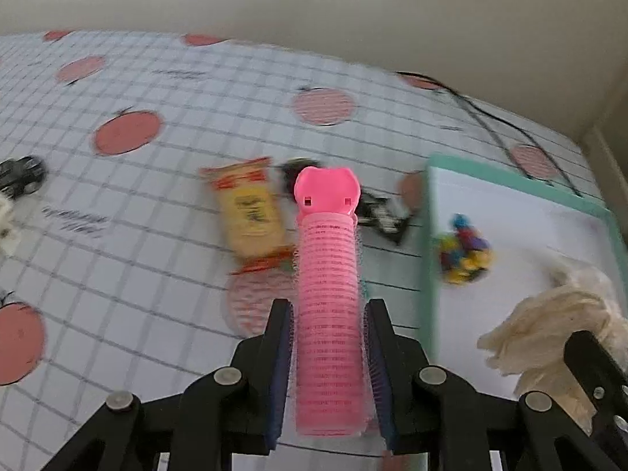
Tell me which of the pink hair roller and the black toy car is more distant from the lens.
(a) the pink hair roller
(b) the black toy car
(b) the black toy car
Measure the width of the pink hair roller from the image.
2.1 cm
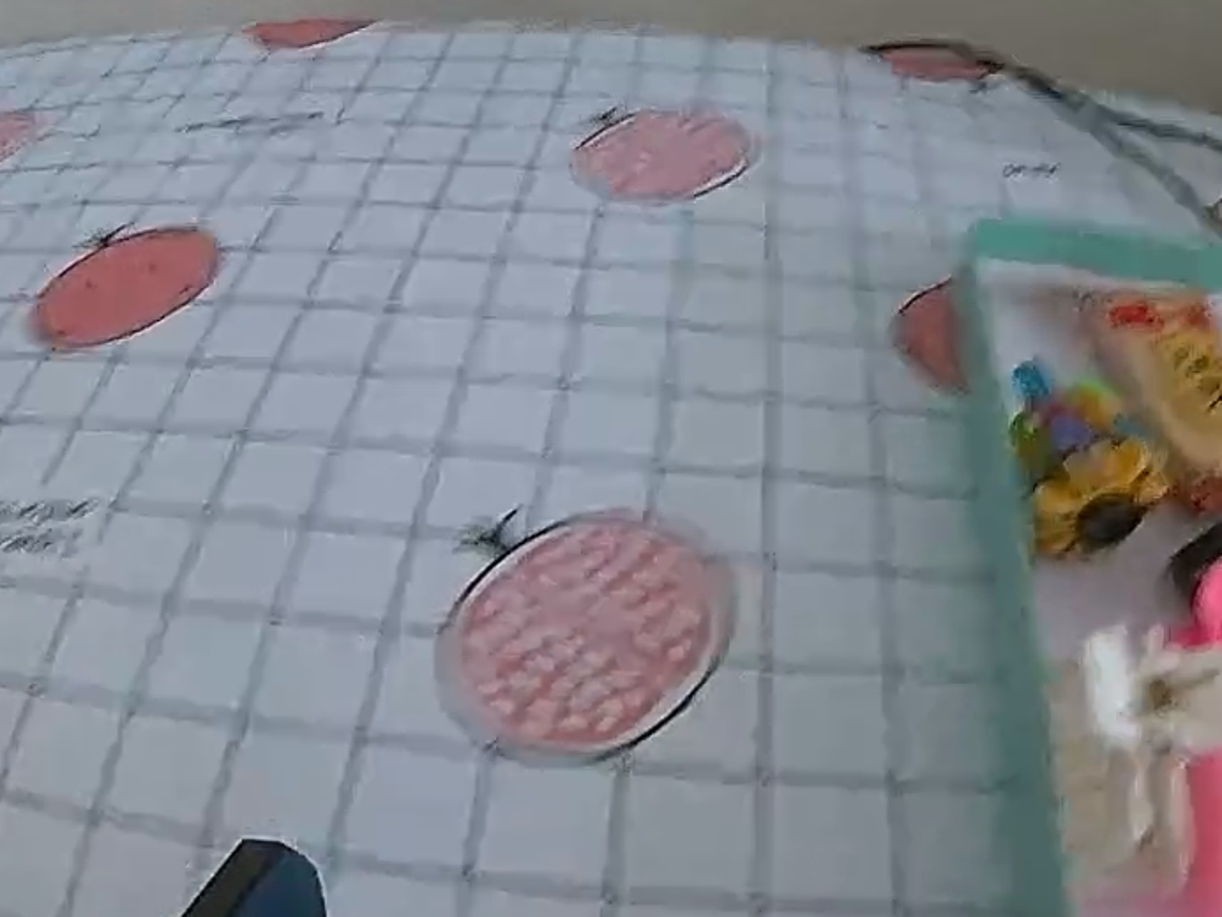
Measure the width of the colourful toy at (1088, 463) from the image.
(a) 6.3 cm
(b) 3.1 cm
(b) 3.1 cm
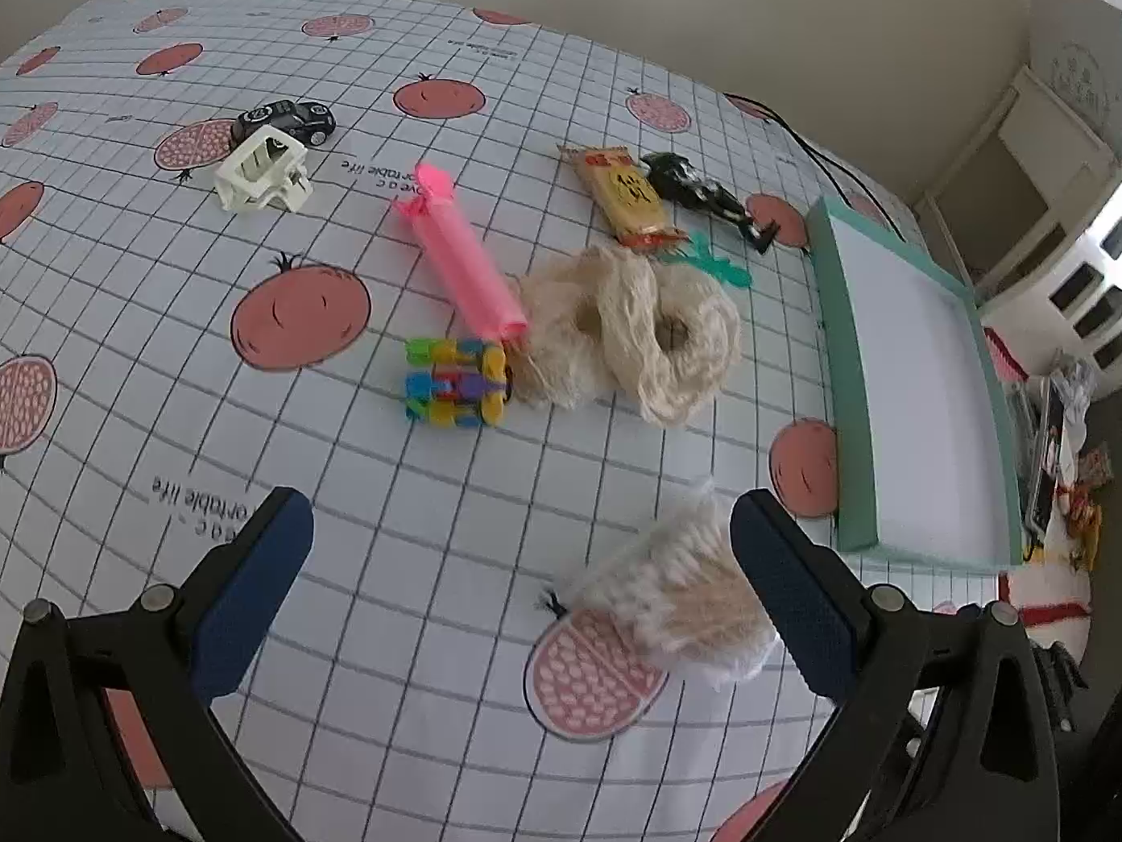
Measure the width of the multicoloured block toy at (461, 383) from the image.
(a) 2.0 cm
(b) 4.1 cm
(b) 4.1 cm
